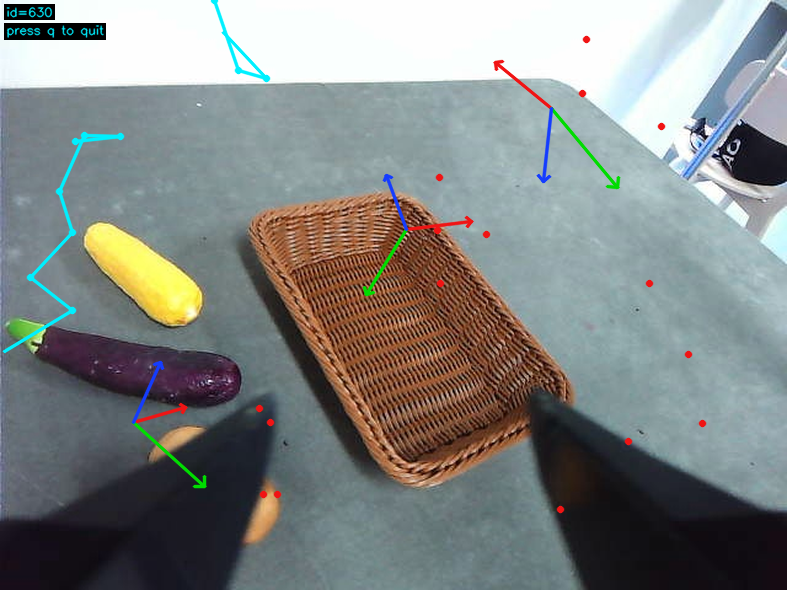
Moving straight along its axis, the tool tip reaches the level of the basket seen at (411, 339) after 0.378 m.
